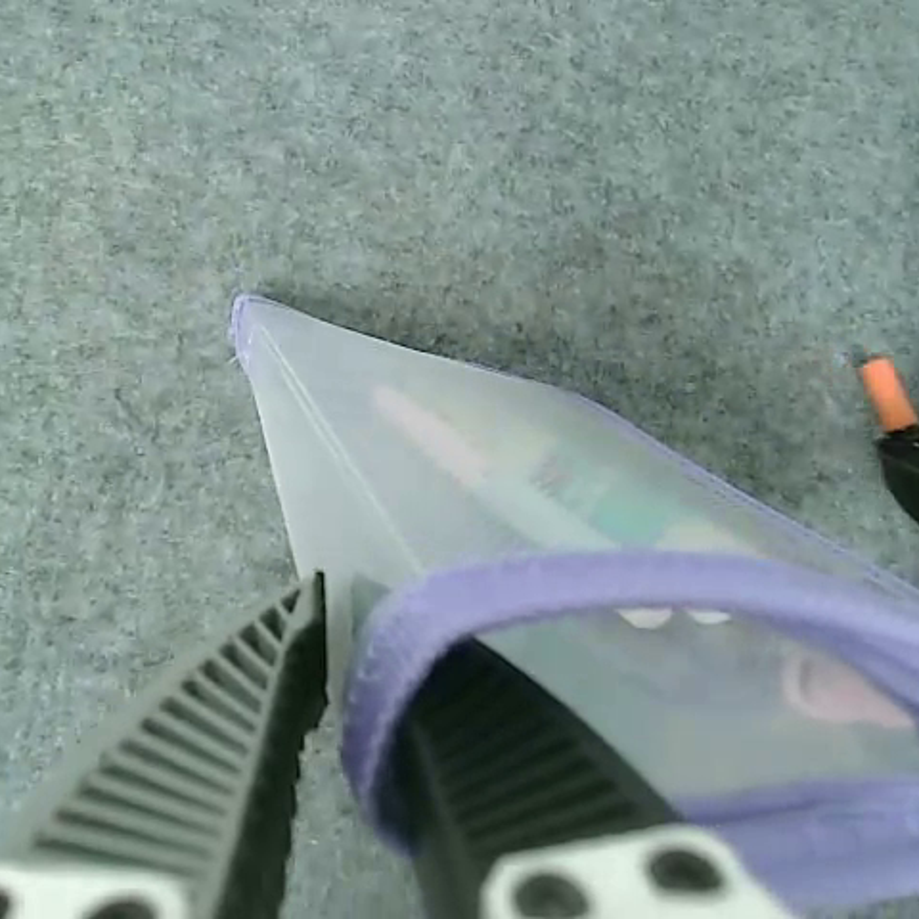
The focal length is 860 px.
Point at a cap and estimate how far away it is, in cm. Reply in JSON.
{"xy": [887, 393], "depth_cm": 32.9}
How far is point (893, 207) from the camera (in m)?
0.345
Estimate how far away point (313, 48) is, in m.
0.316
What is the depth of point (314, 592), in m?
0.138
